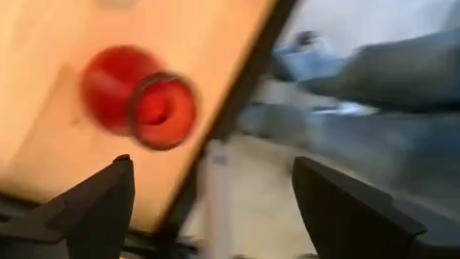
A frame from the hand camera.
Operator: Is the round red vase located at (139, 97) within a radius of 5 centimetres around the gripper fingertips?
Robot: no
